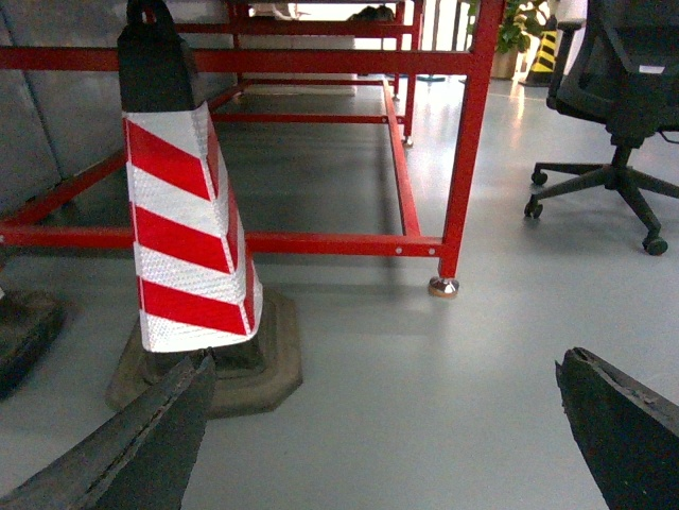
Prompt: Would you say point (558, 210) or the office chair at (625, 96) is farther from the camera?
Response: It's point (558, 210).

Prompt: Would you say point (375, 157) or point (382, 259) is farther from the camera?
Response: It's point (375, 157).

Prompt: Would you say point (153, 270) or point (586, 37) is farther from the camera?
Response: It's point (586, 37).

